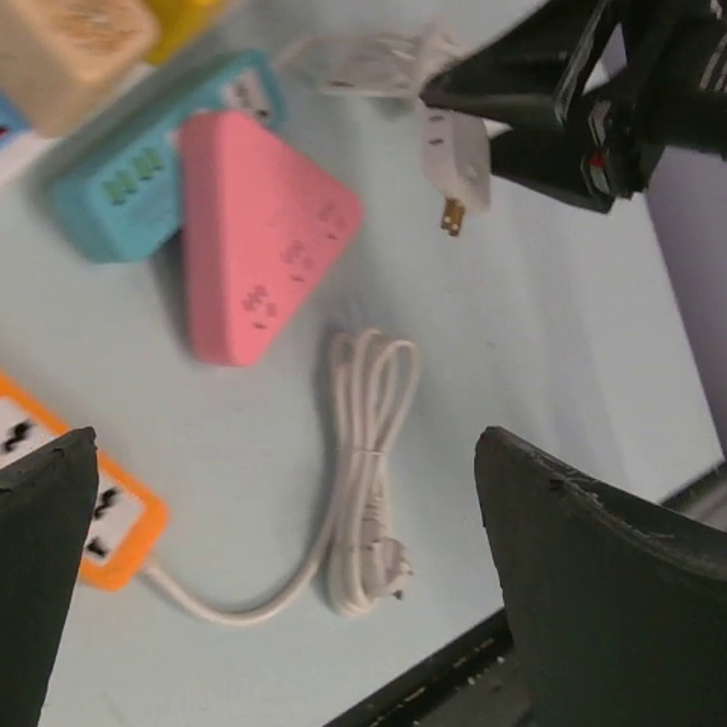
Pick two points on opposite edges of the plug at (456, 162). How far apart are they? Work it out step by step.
Real size: about 5.9 cm
Opposite edges: (452, 112), (462, 224)
Apparent size = sqrt((462 - 452)^2 + (224 - 112)^2) = 112 px
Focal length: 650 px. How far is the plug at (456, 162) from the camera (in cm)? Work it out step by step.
Distance from the camera = focal length * real size / apparent size = 650 * 5.9 / 112 = 34.2 cm
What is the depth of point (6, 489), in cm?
10.3
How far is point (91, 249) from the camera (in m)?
0.338
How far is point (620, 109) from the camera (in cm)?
28.1
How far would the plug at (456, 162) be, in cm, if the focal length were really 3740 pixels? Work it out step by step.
Distance from the camera = focal length * real size / apparent size = 3740 * 5.9 / 112 = 197.0 cm
